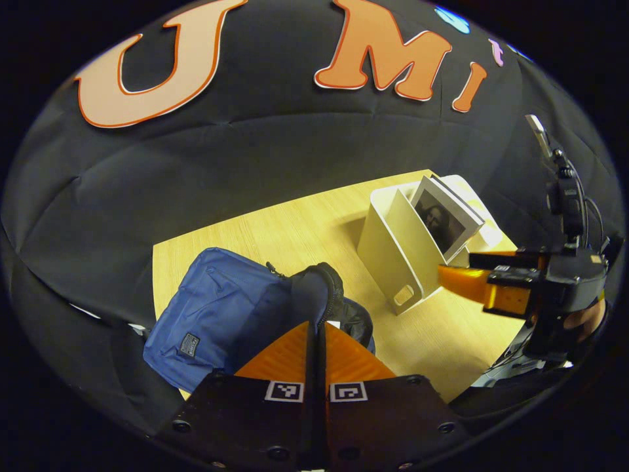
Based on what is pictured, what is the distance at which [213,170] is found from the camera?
0.416m

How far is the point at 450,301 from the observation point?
0.450 metres

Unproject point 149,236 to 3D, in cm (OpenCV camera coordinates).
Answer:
(-47.0, 0.1, 46.4)

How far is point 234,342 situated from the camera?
0.297m

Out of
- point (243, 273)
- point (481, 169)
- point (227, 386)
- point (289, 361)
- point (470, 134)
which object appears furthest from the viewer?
point (481, 169)

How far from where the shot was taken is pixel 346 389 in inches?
2.38

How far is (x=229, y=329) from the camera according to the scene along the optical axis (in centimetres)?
30.8

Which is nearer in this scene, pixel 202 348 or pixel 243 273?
pixel 202 348

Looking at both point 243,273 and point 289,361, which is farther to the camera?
point 243,273

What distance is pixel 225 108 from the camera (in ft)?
0.971

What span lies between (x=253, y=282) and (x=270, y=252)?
0.560 ft

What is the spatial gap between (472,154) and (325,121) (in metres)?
0.977

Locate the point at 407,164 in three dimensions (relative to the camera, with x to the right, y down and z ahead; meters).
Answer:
(0.364, -0.318, 0.718)

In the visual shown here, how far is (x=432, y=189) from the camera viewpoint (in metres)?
0.373

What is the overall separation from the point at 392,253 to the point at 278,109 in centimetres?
39.7

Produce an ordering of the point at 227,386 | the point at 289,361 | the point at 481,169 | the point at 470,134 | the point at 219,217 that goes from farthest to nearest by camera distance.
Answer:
the point at 481,169, the point at 470,134, the point at 219,217, the point at 289,361, the point at 227,386

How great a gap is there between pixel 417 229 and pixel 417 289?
0.145 m

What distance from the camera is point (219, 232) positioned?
1.821 ft

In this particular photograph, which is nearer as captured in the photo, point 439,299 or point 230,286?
point 230,286

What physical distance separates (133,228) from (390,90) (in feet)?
2.545

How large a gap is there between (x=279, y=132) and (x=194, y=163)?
0.201 m

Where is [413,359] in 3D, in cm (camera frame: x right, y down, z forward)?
(22.6, 31.3, 35.6)

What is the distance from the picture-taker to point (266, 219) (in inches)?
23.43
